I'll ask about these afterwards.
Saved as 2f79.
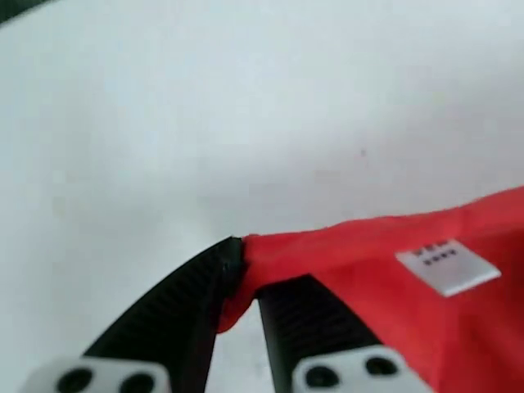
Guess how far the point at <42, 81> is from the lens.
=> 30.7 centimetres.
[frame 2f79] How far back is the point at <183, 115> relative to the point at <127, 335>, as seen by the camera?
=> 18.5 centimetres.
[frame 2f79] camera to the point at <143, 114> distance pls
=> 27.9 centimetres.
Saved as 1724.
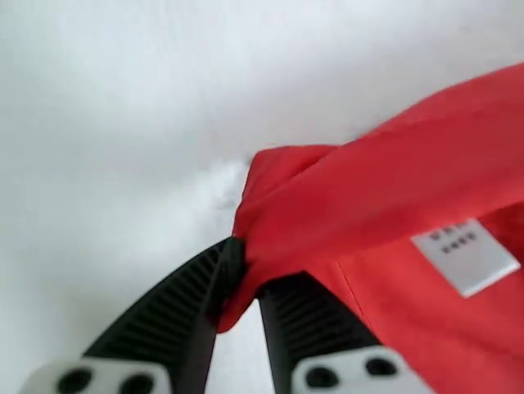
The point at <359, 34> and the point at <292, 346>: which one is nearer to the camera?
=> The point at <292, 346>.
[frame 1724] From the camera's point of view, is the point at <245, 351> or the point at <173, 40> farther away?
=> The point at <245, 351>.
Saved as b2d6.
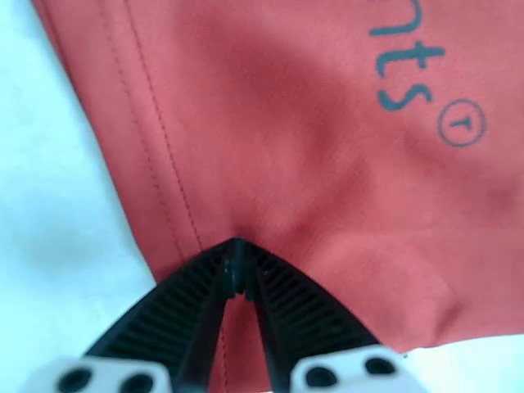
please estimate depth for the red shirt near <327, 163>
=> 12.9 centimetres.
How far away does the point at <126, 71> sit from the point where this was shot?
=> 11.2 centimetres.
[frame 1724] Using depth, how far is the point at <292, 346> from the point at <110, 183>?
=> 14.6 centimetres.
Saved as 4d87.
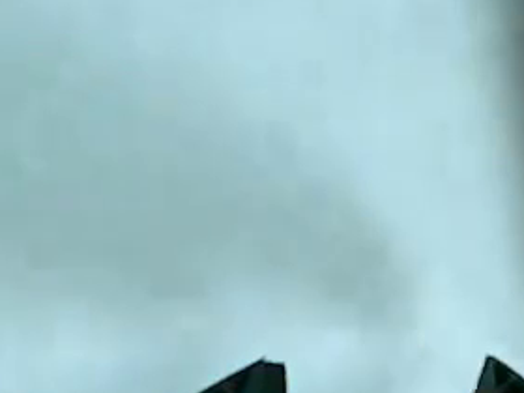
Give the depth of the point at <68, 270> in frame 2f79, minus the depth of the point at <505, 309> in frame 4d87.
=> 13.4 centimetres.
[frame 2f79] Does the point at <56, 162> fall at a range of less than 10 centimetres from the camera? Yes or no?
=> No.
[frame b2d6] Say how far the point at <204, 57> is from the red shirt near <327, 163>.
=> 5.4 centimetres.
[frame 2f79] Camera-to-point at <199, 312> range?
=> 9.5 centimetres.
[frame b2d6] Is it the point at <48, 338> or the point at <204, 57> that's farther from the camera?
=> The point at <48, 338>.
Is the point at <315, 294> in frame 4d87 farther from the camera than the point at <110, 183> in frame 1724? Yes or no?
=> No.
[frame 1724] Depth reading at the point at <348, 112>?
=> 17.5 centimetres.
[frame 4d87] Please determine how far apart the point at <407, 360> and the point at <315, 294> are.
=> 2.1 centimetres.
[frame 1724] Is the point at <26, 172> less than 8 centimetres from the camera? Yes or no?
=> No.
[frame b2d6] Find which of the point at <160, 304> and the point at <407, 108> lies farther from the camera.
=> The point at <407, 108>.
